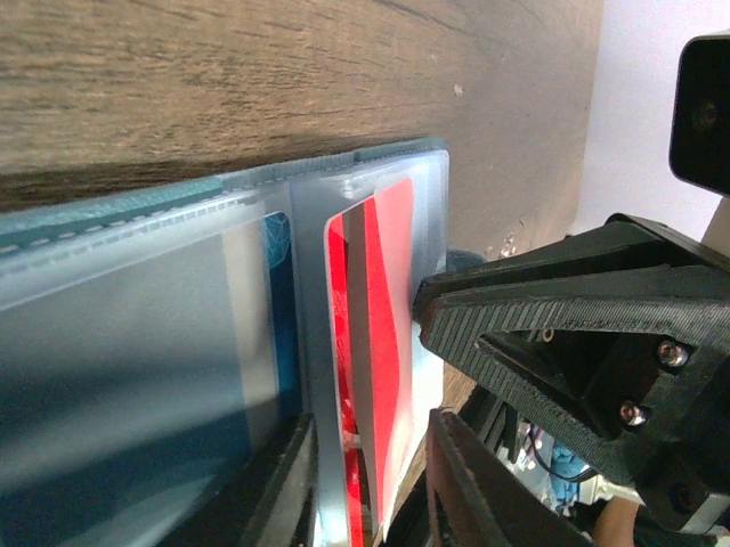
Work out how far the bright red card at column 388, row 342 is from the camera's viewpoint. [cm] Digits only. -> 11.4
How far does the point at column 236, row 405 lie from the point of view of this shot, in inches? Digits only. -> 3.1
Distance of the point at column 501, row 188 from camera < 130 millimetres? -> No.
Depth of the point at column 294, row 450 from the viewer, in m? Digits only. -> 0.073
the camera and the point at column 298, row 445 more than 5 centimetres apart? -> Yes.
